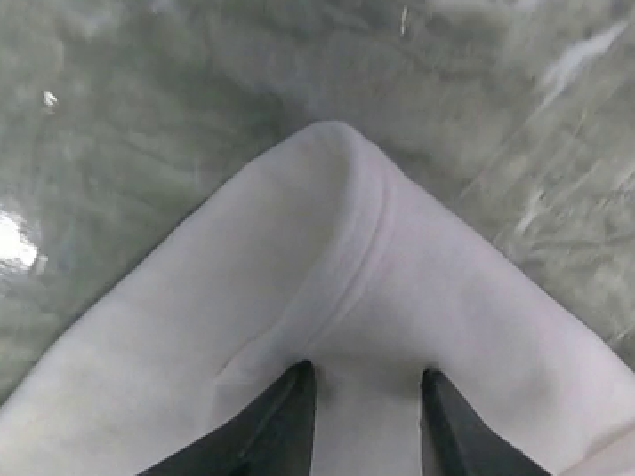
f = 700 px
Operator: At what distance from the camera does the point at [605, 68] appear (centimeters)?
Robot: 14.4 cm
Operator: Does the point at [440, 325] lie beyond 33 cm of the camera? Yes or no?
Robot: no
Operator: How far is the point at [353, 290] from where the picture was taken (centimeters)?
Robot: 14.4 cm
Operator: What's the range from the camera to the point at [276, 368] (centimeters)?
Robot: 14.9 cm
Operator: Camera distance of the point at [176, 242] (centimeters)?
Robot: 13.8 cm
